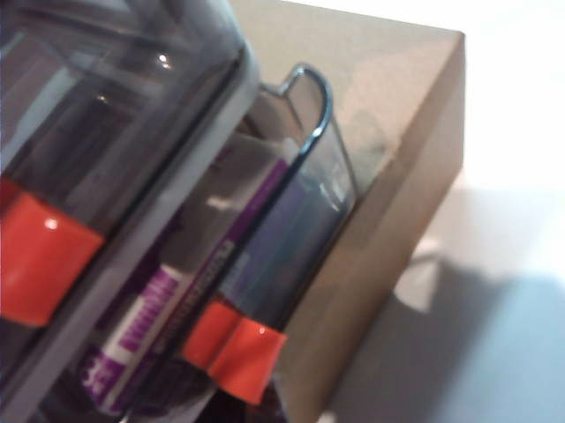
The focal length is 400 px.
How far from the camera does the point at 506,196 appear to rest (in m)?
0.203

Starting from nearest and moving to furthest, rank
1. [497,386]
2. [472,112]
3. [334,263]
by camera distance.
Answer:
1. [334,263]
2. [497,386]
3. [472,112]

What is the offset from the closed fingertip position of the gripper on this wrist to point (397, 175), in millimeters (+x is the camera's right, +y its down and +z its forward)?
(48, -51, 51)

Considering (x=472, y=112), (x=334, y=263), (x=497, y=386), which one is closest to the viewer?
(x=334, y=263)

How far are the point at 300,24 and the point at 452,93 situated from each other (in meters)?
0.071

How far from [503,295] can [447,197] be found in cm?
5.6

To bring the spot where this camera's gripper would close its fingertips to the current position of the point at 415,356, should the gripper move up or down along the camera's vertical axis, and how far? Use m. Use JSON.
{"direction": "down", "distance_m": 0.029}

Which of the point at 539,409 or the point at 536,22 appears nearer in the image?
the point at 539,409

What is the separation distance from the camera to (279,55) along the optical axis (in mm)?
170

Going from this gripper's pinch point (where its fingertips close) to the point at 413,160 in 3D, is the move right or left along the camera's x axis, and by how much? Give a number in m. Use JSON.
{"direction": "right", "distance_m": 0.056}

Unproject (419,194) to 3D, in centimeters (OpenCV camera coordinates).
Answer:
(5.7, -0.8, 17.5)

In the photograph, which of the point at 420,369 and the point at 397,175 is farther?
the point at 420,369

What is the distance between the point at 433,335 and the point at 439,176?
7.4cm

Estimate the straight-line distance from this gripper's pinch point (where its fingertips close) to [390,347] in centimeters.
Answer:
11.5

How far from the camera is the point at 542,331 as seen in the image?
0.568ft

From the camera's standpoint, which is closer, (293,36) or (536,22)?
(293,36)

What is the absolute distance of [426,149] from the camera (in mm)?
160

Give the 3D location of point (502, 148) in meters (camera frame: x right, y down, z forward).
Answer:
(0.113, -0.034, 0.214)

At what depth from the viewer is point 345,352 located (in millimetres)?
181

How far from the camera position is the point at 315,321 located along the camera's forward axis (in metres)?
0.139

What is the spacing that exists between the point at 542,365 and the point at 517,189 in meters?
0.083

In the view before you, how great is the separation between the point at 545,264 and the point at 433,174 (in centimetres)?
6.6

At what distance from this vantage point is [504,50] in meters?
0.240

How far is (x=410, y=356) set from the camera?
0.187 meters

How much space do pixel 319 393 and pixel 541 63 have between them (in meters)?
0.215

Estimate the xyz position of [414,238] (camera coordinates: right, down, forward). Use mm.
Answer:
(61, 13, 197)

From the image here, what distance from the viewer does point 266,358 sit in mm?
84
